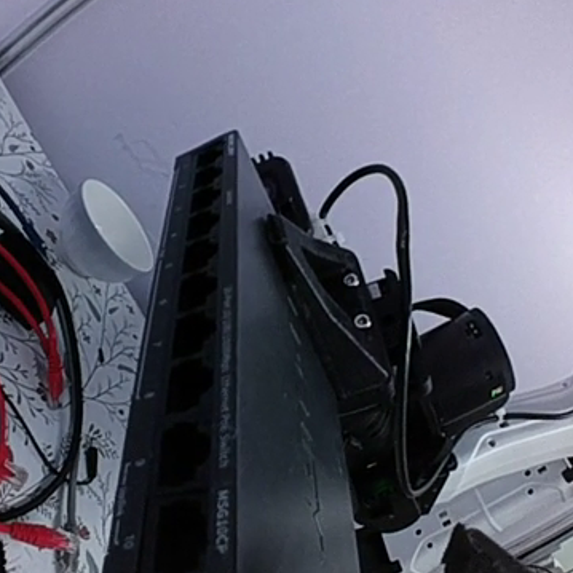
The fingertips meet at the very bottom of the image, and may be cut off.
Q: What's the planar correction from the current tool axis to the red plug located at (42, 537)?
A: left: 10.7 centimeters, down: 16.6 centimeters
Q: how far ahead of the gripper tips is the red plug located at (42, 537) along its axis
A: 13.3 centimeters
